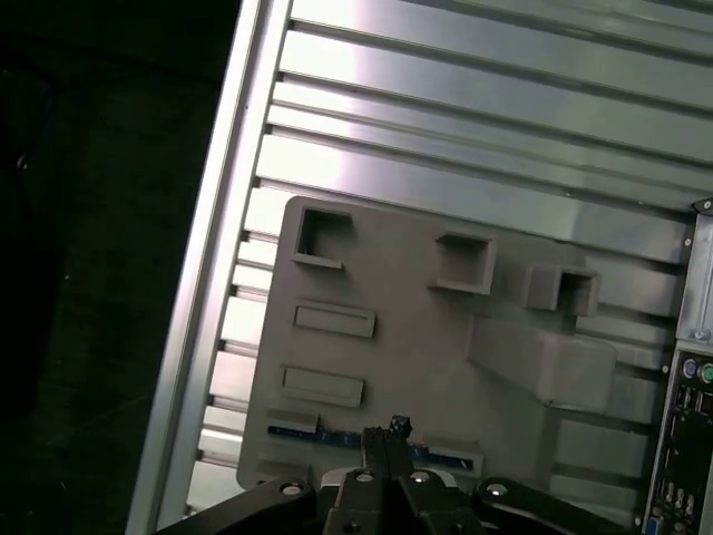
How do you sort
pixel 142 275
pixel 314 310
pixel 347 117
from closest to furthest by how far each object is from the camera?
1. pixel 314 310
2. pixel 347 117
3. pixel 142 275

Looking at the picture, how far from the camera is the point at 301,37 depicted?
319 millimetres

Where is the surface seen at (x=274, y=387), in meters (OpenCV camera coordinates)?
(-0.056, 0.079, 0.302)

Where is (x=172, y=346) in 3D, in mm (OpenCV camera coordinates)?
(-130, 52, 310)

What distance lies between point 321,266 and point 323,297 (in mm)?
31

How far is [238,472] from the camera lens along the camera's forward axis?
0.994ft

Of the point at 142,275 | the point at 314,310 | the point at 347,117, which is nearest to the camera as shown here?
the point at 314,310

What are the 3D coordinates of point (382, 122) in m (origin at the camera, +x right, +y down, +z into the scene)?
(0.019, -0.109, 0.318)

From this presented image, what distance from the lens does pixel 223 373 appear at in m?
0.31

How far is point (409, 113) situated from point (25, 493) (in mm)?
1309

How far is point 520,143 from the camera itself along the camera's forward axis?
0.32 meters

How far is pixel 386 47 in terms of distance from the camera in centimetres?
32.3

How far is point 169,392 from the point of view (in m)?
0.31

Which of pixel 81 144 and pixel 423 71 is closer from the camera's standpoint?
pixel 423 71

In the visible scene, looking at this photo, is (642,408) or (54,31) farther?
(54,31)

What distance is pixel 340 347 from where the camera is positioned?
306mm

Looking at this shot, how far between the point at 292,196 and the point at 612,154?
236mm

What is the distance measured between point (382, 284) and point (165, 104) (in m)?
1.04

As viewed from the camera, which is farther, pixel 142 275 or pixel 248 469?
pixel 142 275

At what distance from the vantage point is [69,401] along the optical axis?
42.46 inches

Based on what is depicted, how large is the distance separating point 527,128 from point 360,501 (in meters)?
0.30

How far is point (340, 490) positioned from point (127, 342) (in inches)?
44.66

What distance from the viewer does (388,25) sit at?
1.048 feet
